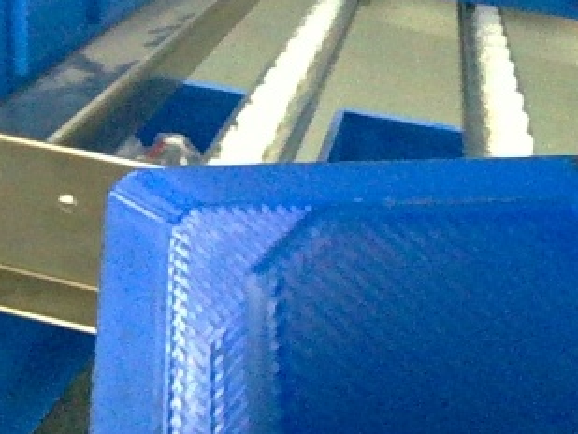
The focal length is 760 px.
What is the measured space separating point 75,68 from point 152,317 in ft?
1.294

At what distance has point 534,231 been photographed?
70 mm

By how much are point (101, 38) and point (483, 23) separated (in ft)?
1.241

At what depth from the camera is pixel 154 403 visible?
6.8cm

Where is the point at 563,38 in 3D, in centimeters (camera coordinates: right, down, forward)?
(24.1, -15.7, 65.4)

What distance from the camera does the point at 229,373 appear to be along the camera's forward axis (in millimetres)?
68

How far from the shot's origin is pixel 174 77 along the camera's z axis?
20.25 inches

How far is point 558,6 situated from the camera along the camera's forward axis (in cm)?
73.6

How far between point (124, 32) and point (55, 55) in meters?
0.081

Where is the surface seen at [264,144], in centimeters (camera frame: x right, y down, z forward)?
(-1.3, -4.0, 41.0)

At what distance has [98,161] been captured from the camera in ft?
1.062

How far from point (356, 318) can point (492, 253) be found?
0.014 m

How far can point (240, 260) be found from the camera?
7.2 centimetres

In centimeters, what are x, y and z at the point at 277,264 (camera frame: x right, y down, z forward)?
(-0.1, 0.4, 7.2)

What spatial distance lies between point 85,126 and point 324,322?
0.338 metres

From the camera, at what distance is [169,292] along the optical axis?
7.2 centimetres

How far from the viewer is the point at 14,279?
0.368 m
